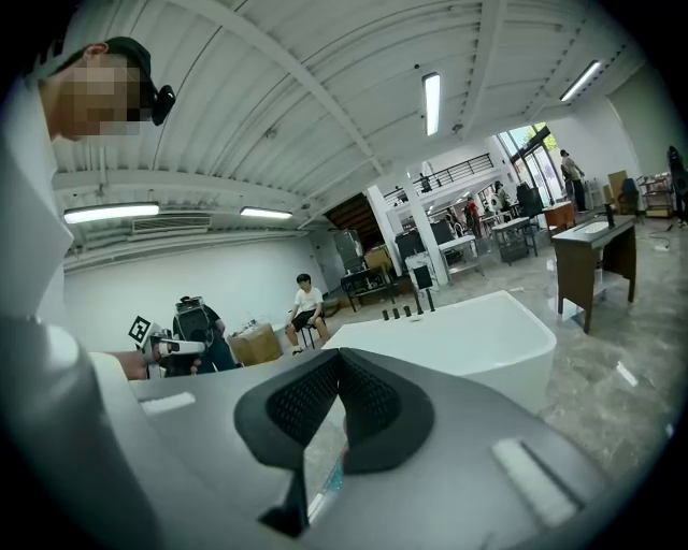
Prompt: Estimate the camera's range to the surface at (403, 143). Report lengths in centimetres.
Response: Roughly 286 cm

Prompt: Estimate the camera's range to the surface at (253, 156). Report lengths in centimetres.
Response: Roughly 196 cm

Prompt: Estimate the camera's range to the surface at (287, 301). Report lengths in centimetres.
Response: Roughly 485 cm

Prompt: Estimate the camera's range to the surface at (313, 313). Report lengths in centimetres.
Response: Roughly 298 cm

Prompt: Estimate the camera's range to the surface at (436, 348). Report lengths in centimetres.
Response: Roughly 90 cm

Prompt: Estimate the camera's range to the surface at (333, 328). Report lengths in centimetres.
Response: Roughly 360 cm

